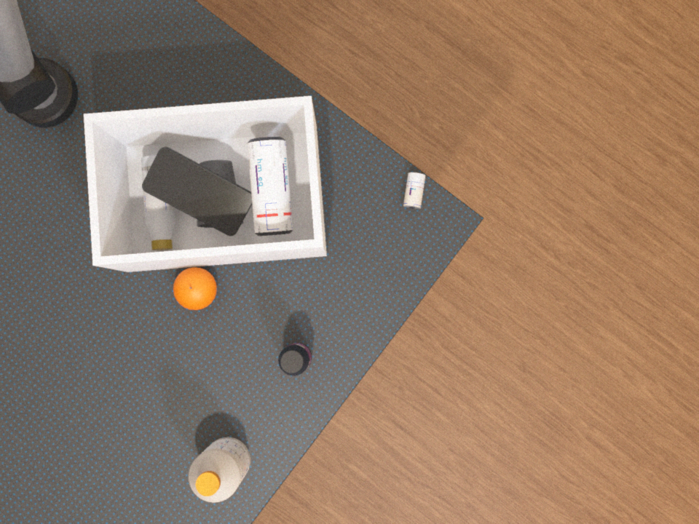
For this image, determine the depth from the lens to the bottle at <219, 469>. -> Roughly 1.08 m
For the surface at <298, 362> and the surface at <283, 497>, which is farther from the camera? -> The surface at <283, 497>
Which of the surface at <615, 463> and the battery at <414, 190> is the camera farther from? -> The surface at <615, 463>
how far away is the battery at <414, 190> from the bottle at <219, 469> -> Roughly 0.48 m
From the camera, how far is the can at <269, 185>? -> Roughly 1.13 m
